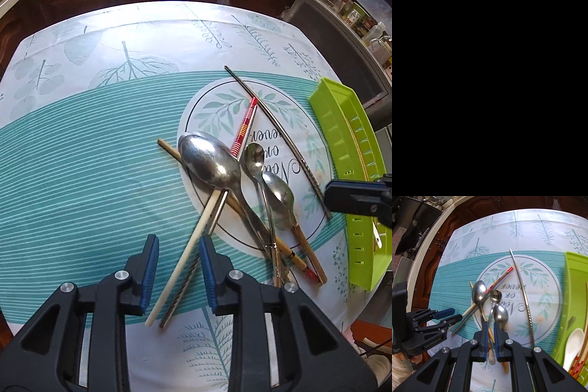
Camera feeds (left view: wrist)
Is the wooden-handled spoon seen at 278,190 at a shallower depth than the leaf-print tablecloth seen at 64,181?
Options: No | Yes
No
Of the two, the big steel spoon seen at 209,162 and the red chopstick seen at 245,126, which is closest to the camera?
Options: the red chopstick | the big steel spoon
the big steel spoon
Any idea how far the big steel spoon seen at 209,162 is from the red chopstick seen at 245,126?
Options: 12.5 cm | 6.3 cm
6.3 cm
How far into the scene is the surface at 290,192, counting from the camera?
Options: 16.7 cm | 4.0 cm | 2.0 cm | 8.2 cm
16.7 cm
